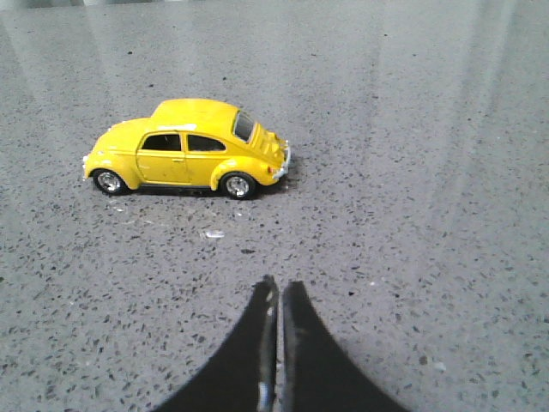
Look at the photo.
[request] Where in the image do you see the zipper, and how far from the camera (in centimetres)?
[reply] Not visible
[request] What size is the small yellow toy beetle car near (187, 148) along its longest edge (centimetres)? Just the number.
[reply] 10.6
